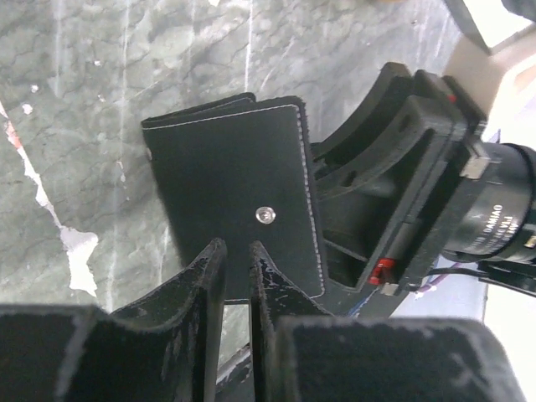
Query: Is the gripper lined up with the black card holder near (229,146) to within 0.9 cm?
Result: No.
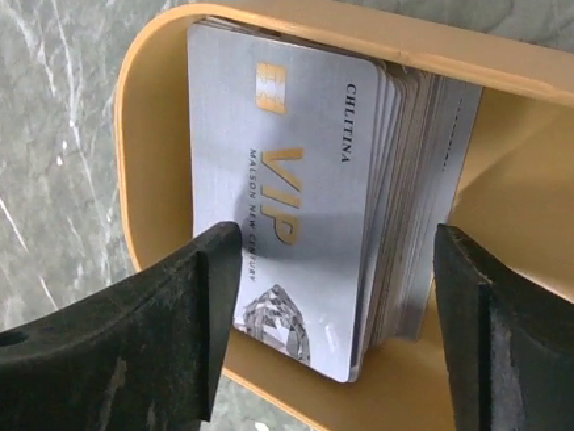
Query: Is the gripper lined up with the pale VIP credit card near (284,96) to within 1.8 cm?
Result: No.
